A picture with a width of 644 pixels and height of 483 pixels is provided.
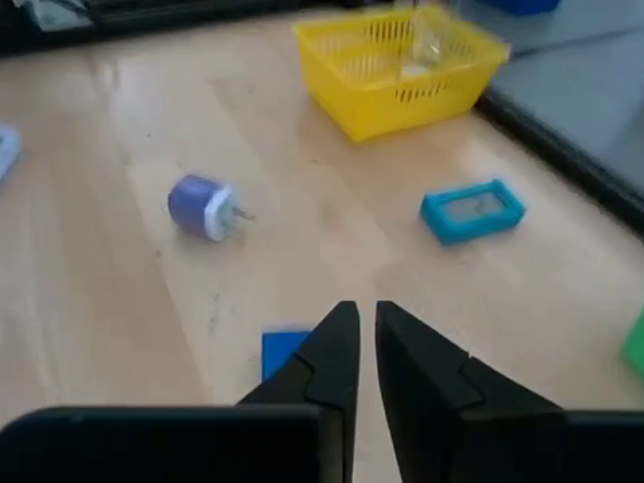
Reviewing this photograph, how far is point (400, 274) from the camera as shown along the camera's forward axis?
0.271 m

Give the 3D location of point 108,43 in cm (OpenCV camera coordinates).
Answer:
(-22.1, -20.4, 44.7)

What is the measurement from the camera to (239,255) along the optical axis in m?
0.273

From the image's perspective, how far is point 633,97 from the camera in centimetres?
204.4

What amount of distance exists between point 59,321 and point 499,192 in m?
0.286

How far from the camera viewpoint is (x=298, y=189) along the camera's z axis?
0.315m

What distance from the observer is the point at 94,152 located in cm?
33.0

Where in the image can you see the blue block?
(282,352)

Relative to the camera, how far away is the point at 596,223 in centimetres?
30.9

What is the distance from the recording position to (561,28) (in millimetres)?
2516

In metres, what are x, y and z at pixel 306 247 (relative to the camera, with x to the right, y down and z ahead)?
(-0.010, 0.004, 0.280)

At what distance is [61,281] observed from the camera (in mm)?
252

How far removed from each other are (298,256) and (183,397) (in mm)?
106

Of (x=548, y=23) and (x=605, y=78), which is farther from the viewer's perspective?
(x=548, y=23)

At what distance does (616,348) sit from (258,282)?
209mm

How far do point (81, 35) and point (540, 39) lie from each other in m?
2.617

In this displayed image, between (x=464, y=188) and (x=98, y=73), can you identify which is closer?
(x=464, y=188)

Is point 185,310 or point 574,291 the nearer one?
point 185,310
